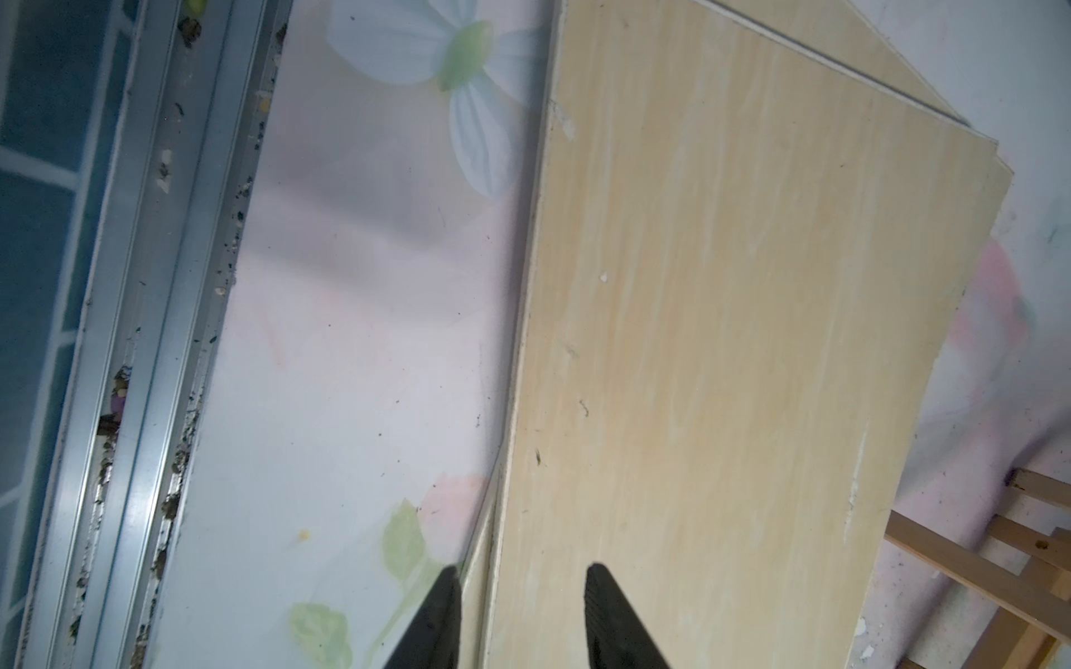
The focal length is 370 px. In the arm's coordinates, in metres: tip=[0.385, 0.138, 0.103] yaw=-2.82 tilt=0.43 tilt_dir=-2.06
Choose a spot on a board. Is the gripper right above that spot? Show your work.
Board: at (767, 210)
Going straight down, the gripper lands at: (464, 435)
Error right in the image ≈ 0.170 m
Error up in the image ≈ 0.105 m
Image right, in the arm's axes = (cos(yaw), sin(yaw)) = (cos(-2.82), sin(-2.82)) = (-0.949, -0.316)
Image up, in the arm's axes = (-sin(yaw), cos(yaw)) = (0.316, -0.949)
Move = error right × image right + error up × image up = 0.170 × (-0.949, -0.316) + 0.105 × (0.316, -0.949) = (-0.128, -0.153) m
New position = tip + move = (0.385, 0.138) + (-0.128, -0.153) = (0.257, -0.015) m
Distance to move = √((-0.128)² + (-0.153)²) = 0.199 m
Lined up (within 0.02 m)? 0.199 ≥ 0.02, so no
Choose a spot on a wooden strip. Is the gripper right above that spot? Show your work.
Wooden strip: at (916, 542)
Going straight down, the gripper lands at: (464, 435)
Error right in the image ≈ 0.324 m
Error up in the image ≈ -0.108 m
Image right, in the arm's axes = (cos(yaw), sin(yaw)) = (cos(-2.82), sin(-2.82)) = (-0.949, -0.316)
Image up, in the arm's axes = (-sin(yaw), cos(yaw)) = (0.316, -0.949)
Move = error right × image right + error up × image up = 0.324 × (-0.949, -0.316) + (-0.108) × (0.316, -0.949) = (-0.342, 0.000) m
New position = tip + move = (0.385, 0.138) + (-0.342, 0.000) = (0.043, 0.138) m
Distance to move = √((-0.342)² + 0.000²) = 0.342 m
Lined up (within 0.02 m)? 0.342 ≥ 0.02, so no
